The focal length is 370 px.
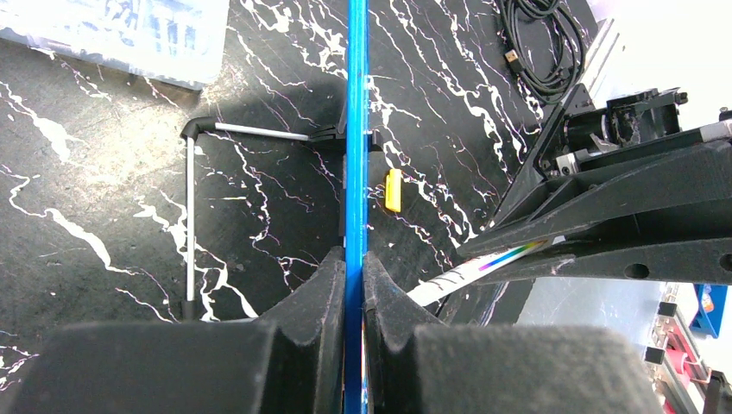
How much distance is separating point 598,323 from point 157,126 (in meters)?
0.68

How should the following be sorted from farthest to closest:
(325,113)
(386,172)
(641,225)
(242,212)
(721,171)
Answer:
(386,172), (325,113), (242,212), (641,225), (721,171)

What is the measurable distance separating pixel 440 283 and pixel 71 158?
241 mm

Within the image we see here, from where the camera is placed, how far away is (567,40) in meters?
0.58

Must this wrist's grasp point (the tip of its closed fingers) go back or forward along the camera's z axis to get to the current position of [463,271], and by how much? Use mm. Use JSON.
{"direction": "forward", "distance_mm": 44}

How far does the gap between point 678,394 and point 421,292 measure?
36.21 inches

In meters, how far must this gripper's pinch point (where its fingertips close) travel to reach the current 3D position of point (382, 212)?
0.22

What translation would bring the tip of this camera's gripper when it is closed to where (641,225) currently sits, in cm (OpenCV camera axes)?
(14.1, -1.0, 3.1)

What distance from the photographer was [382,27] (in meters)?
0.38

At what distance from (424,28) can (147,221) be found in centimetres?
34.3

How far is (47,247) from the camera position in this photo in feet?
0.75

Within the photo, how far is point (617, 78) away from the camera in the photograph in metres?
0.69

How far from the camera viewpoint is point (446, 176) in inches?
16.65

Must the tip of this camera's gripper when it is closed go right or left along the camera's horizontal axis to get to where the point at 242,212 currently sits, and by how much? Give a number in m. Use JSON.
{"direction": "left", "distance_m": 0.090}

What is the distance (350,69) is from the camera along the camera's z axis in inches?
4.88

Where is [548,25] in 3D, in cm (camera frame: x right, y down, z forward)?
(28.9, -28.3, 56.3)

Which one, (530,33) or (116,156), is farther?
(530,33)

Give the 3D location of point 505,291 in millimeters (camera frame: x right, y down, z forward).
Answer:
(185, 103, 471)

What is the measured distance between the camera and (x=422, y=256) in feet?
1.30

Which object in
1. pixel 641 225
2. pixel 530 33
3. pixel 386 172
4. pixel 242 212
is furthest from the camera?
pixel 530 33

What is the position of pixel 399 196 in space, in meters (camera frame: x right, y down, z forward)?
(0.040, -0.015, 0.374)

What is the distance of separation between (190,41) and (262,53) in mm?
68

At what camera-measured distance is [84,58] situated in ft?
0.79

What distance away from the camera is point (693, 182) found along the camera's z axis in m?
0.15

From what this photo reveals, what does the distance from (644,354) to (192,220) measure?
0.84 m

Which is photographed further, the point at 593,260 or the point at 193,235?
the point at 193,235

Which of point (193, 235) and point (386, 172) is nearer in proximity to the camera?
point (193, 235)
